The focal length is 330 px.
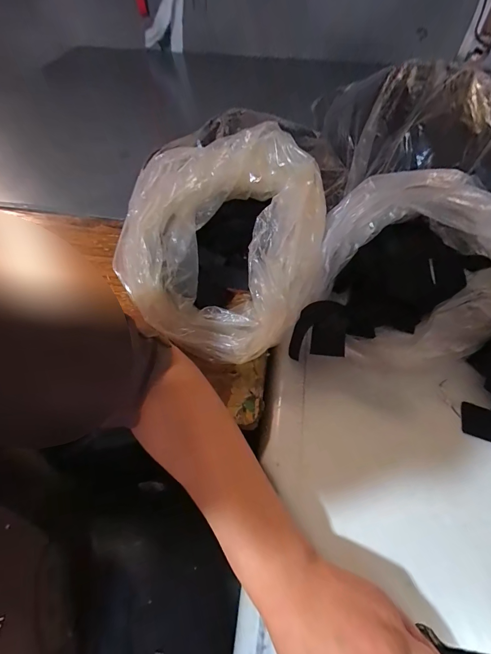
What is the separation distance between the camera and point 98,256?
51.9 cm

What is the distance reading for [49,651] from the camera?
0.770 feet

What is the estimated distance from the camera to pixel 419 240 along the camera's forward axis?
0.524 metres

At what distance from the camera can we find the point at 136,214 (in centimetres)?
40.4

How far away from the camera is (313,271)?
42.4cm

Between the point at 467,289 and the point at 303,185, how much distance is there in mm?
238

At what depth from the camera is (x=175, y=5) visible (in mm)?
1220

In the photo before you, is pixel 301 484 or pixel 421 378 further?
pixel 421 378

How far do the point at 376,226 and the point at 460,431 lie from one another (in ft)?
0.850

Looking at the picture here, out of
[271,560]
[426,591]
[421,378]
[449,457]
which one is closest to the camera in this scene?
[271,560]

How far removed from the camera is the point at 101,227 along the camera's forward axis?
542 mm

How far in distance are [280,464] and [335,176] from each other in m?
0.412

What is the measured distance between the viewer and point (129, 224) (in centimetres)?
40.7

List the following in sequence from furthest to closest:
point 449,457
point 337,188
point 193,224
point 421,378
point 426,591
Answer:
1. point 337,188
2. point 193,224
3. point 421,378
4. point 449,457
5. point 426,591

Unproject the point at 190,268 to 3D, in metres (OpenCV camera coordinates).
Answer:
(-0.070, -0.076, 0.427)

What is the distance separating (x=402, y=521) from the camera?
1.017ft

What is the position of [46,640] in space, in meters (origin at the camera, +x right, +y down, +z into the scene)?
(-0.140, 0.220, 0.234)

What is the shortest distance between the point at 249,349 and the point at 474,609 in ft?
0.972

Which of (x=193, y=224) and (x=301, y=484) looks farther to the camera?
(x=193, y=224)

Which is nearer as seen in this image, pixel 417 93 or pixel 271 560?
pixel 271 560

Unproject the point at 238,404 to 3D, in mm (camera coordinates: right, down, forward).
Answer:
(-7, 87, 374)

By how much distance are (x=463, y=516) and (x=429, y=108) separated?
0.562m

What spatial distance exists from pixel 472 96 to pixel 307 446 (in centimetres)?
59.3
